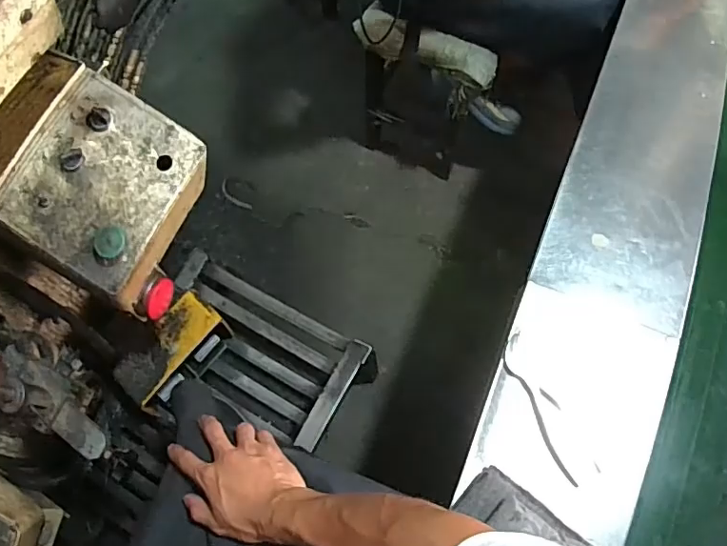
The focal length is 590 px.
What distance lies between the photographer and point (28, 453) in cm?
113.4

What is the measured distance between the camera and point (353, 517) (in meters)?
0.398

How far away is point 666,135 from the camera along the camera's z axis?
81.9cm

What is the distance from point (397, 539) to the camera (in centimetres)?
34.7

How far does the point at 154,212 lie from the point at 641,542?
76.4 centimetres

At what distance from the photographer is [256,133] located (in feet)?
5.770

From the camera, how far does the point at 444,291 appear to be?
4.780 feet

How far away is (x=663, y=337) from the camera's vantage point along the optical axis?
703mm

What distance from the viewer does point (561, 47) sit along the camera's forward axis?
3.816 feet

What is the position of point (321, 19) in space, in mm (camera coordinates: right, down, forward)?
(-181, -862, 1888)

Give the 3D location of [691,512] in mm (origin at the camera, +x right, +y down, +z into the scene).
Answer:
(426, 320, 645)

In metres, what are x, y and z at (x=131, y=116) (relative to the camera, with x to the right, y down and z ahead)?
(-0.326, -0.214, 0.744)

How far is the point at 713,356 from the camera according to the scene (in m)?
0.726

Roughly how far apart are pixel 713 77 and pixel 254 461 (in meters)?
0.961
